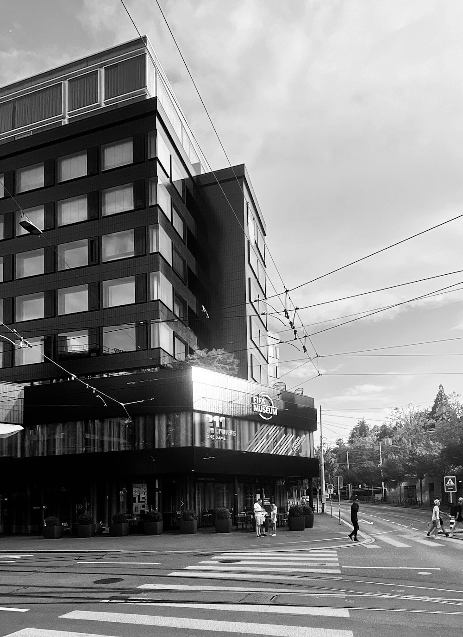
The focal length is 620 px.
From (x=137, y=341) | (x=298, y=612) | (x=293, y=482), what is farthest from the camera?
(x=293, y=482)

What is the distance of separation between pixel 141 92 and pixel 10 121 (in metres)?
12.1

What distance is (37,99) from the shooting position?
49.7 metres

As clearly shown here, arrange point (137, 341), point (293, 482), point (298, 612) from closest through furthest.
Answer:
point (298, 612) < point (137, 341) < point (293, 482)

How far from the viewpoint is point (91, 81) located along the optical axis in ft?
158

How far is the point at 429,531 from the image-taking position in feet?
102

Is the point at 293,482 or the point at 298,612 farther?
the point at 293,482

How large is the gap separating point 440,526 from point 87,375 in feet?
75.6

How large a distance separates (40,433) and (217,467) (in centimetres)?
1152

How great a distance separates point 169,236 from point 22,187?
1244 cm

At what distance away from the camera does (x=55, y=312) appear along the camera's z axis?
42125 mm

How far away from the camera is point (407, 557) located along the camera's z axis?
20250 mm

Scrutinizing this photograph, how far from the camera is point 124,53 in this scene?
154 ft

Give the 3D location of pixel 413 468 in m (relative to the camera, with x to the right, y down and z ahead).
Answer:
(21.38, 17.65, 72.38)

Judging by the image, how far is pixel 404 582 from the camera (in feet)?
49.2

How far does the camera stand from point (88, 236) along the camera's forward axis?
140ft

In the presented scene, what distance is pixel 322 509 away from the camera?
2218 inches

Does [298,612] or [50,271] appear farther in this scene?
[50,271]

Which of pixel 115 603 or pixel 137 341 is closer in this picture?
pixel 115 603

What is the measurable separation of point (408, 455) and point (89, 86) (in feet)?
179

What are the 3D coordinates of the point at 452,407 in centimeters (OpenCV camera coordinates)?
(2635, 1065, 7331)

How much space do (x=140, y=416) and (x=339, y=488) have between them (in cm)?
1453

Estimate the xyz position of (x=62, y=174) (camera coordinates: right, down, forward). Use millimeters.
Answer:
(-12199, -10408, 44469)
